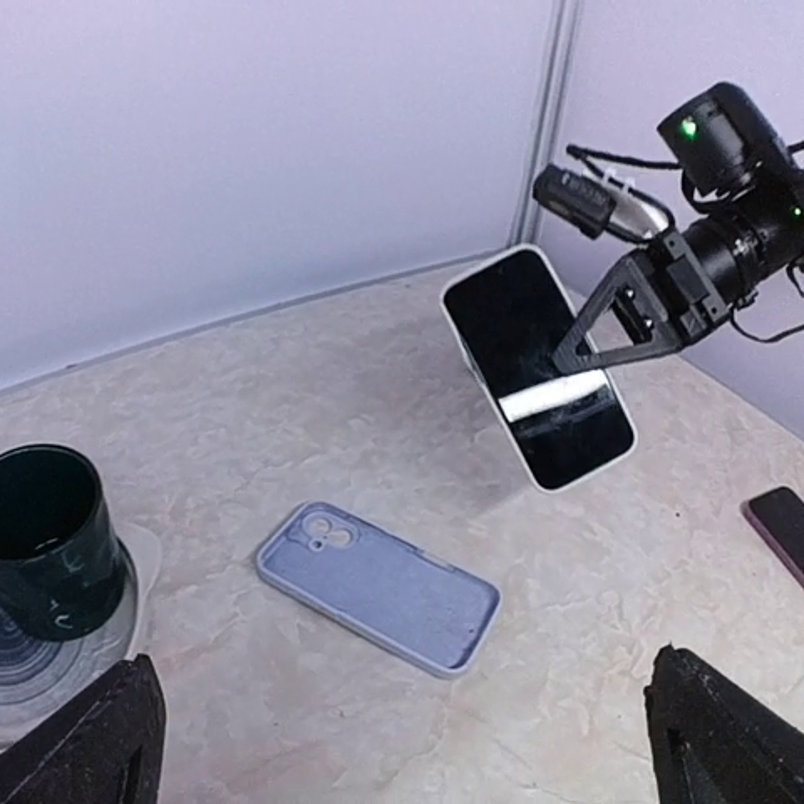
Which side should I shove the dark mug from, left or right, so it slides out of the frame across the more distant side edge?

left

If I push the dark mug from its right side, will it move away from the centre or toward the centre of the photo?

away from the centre

